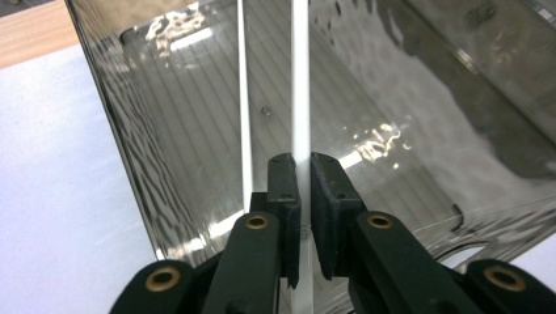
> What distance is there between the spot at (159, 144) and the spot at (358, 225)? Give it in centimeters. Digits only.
15.7
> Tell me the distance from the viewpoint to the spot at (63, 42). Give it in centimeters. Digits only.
26.1
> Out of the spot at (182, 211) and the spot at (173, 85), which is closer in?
spot at (182, 211)
